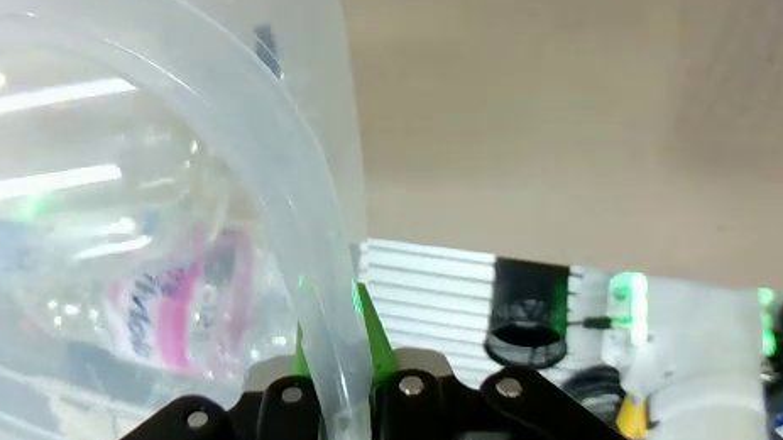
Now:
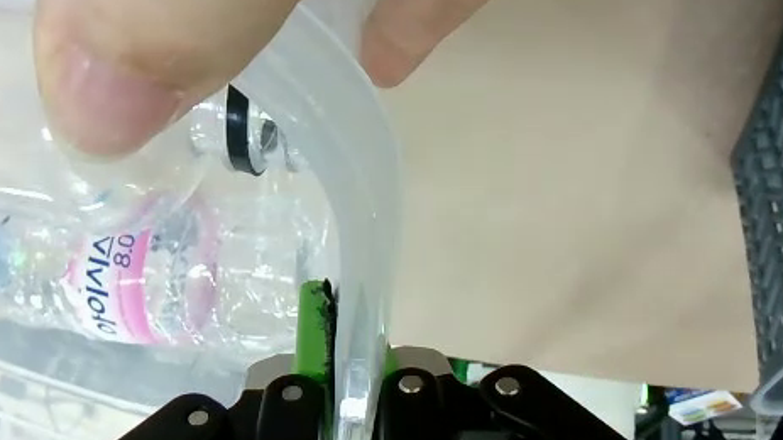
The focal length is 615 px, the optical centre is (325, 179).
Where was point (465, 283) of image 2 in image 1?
[545, 122]
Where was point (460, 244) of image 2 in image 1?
[530, 56]
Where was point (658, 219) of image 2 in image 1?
out of view
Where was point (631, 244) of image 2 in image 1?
[722, 36]
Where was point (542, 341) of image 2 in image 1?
[646, 216]
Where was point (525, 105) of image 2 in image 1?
out of view
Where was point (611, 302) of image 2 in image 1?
[717, 138]
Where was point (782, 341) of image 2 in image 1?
out of view
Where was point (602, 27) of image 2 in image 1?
out of view
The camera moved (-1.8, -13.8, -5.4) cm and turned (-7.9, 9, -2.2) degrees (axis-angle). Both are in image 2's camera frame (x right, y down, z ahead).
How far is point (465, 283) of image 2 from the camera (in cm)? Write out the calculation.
Same point in image 1: (545, 122)
Lens distortion: too large to triangulate
Estimated depth: about 38.1 cm
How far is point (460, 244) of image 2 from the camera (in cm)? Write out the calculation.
Same point in image 1: (530, 56)
Lens distortion: too large to triangulate
Estimated depth: about 35.3 cm
